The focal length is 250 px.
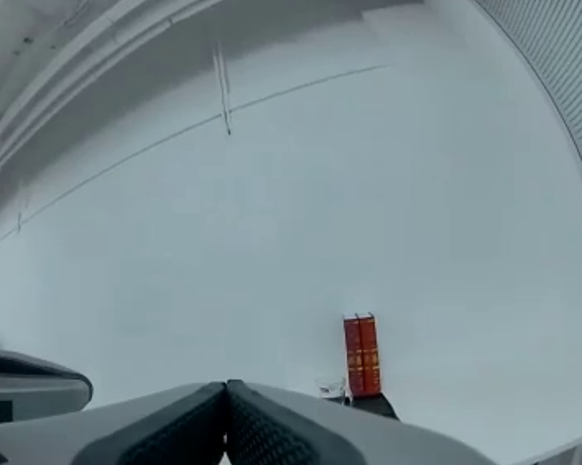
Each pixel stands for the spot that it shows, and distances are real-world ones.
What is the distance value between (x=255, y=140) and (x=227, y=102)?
328 millimetres

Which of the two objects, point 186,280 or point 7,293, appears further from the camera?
point 7,293

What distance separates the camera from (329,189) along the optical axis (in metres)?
1.076

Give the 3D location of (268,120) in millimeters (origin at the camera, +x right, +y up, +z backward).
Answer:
(-93, 559, -1205)

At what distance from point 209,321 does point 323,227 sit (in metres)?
0.649

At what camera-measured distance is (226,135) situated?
1233 mm

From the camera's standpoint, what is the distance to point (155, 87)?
1.446 m

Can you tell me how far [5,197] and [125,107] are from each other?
221.6cm

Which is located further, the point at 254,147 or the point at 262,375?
the point at 254,147

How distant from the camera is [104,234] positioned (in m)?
1.265

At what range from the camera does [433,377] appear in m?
0.842

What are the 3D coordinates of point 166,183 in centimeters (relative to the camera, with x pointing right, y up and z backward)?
(-66.8, 28.6, -124.4)

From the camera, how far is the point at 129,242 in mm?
1211

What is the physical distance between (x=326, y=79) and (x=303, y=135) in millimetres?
349

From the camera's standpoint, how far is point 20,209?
5.226 ft

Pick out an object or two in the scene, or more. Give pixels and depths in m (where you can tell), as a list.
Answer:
- books (360, 355): 0.763 m
- tray (372, 408)

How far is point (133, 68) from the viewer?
1.566 metres

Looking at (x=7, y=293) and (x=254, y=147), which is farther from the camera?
(x=7, y=293)
